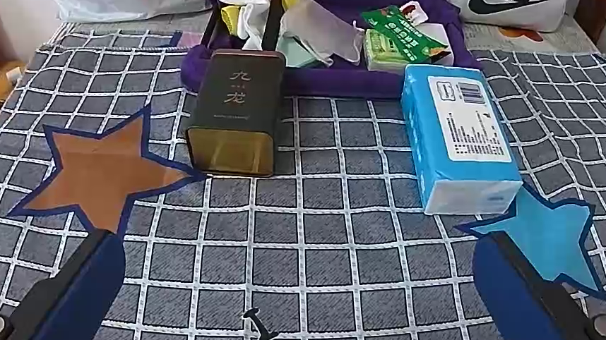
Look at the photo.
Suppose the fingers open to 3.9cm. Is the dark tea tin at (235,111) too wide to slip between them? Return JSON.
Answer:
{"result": true}
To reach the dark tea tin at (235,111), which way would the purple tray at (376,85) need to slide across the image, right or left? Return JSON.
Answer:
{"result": "left"}
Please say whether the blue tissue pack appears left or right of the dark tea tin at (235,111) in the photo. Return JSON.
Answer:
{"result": "right"}
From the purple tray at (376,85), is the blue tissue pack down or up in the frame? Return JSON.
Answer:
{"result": "down"}
